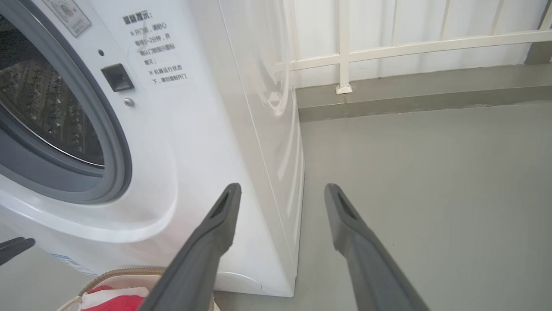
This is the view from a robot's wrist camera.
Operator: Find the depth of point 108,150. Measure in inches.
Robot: approximately 9.5in
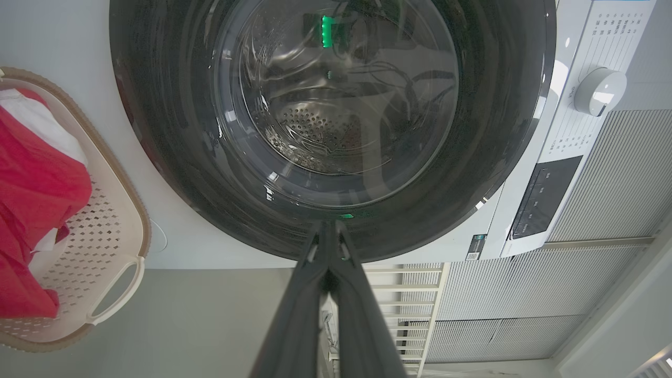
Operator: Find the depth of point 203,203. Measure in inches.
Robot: approximately 14.3in
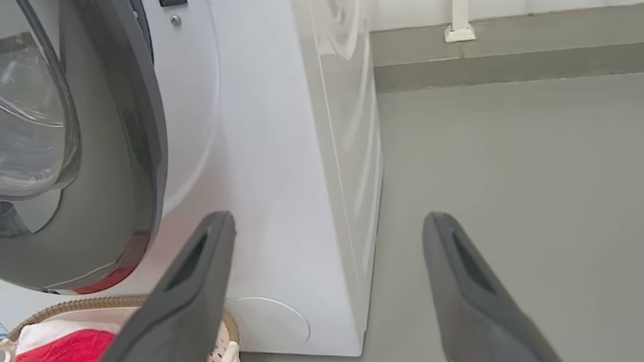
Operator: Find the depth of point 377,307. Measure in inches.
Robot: approximately 25.9in
